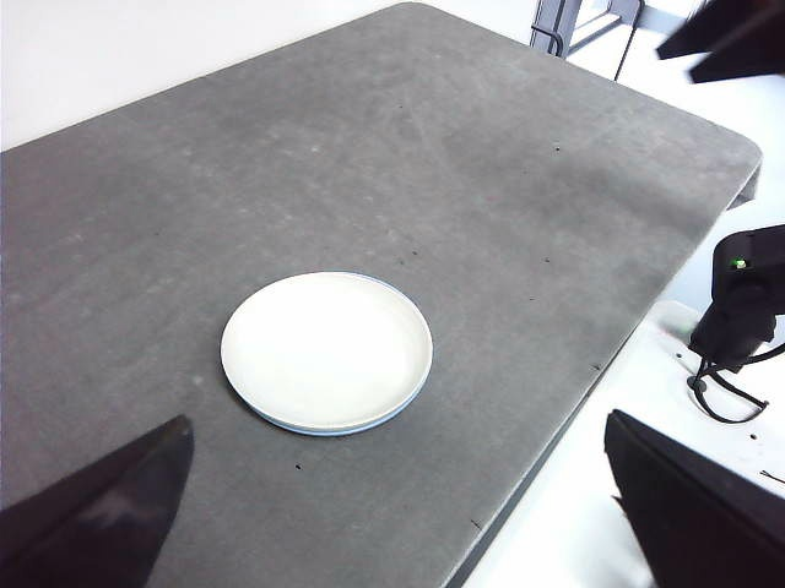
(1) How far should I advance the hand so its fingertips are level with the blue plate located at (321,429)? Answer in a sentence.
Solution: The approach depth from the fingertips to the blue plate is about 32.1 centimeters.
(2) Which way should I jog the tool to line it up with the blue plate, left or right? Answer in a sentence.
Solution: To bring the tool in line with the blue plate, nudge it left.
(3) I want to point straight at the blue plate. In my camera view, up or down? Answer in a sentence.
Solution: For pointing at the blue plate, the required shift in the wrist image is down.
